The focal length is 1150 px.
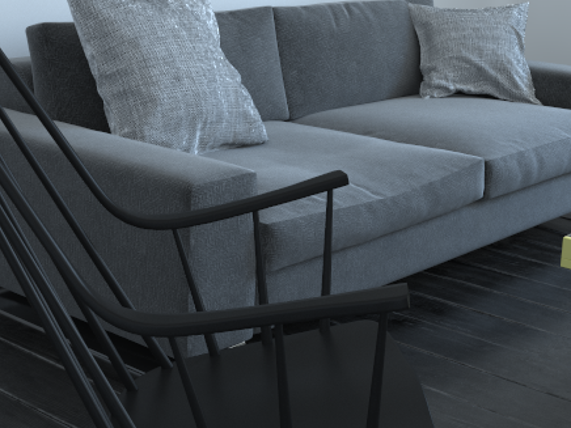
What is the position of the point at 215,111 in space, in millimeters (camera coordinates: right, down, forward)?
(-186, -272, 3052)

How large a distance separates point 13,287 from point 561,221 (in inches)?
79.2

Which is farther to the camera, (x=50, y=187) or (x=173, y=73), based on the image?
(x=173, y=73)

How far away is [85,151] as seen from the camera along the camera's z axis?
8.72ft

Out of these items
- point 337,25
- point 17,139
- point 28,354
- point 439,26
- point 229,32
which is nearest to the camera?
point 17,139

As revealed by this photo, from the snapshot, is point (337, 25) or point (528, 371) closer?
point (528, 371)

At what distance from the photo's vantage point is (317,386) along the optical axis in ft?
5.66

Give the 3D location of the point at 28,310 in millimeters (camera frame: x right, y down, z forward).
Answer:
(-666, 250, 2986)

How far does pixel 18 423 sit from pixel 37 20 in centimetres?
147

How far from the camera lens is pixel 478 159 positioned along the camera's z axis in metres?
3.27

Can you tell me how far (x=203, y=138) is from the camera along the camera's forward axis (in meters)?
3.06

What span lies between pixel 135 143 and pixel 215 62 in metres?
0.46

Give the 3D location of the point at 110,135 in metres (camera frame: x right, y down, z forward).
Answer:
(-0.43, -0.19, 2.82)

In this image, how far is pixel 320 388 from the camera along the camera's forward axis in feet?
5.64

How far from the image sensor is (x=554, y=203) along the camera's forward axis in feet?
12.3

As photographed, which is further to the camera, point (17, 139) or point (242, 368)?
point (242, 368)

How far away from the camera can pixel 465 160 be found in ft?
10.7

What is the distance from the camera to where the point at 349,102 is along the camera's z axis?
397cm

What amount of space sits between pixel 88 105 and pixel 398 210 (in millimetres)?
880

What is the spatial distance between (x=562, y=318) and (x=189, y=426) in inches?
67.1

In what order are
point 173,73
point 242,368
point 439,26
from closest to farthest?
point 242,368 < point 173,73 < point 439,26

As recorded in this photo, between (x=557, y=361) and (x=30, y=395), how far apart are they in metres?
1.25

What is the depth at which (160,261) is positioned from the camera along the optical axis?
251cm
